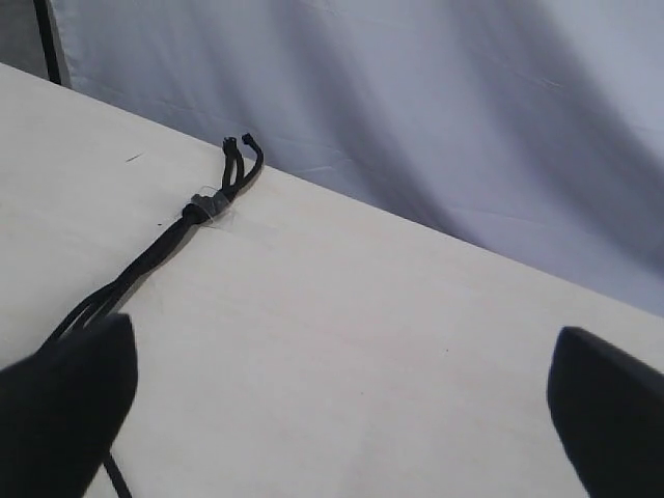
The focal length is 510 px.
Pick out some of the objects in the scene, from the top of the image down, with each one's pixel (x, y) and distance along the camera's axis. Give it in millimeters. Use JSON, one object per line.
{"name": "white curtain", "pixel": [530, 132], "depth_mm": 793}
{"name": "black cord", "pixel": [201, 209], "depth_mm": 505}

